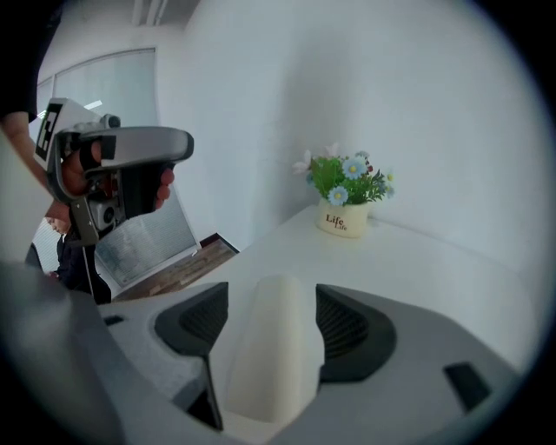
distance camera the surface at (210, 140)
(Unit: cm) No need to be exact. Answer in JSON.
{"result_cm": 79}
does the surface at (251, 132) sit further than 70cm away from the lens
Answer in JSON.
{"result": false}
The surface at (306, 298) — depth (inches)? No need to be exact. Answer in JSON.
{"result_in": 6}
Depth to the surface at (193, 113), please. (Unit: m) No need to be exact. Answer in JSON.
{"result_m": 0.80}
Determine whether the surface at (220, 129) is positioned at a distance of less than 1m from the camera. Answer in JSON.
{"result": true}
